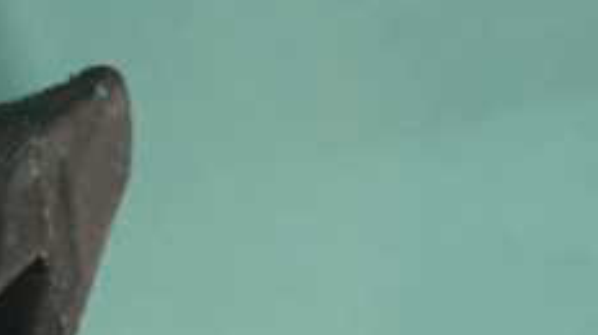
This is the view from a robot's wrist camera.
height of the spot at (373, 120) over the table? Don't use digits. Zero inches.
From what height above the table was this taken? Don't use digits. Fourteen inches.
